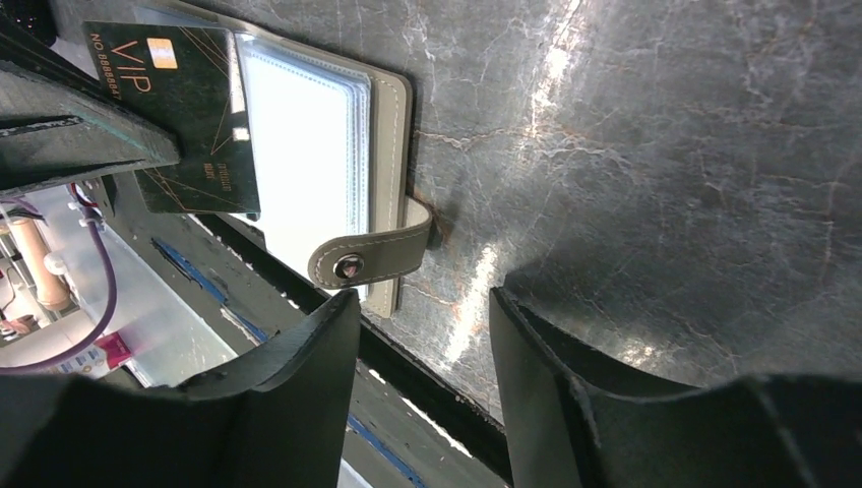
1. How much lateral travel brings the tool tip in line with the card holder at pixel 369,258 (cm)? Number only. Count right as positive.
-1.7
2. Along the approach vector, what's the offset from the TCP to the black card at pixel 169,66 (cm)? Number only.
8.4
3. Sideways adjustment for the black card at pixel 169,66 (cm)? Number only. Use signs: + is right.
-10.3
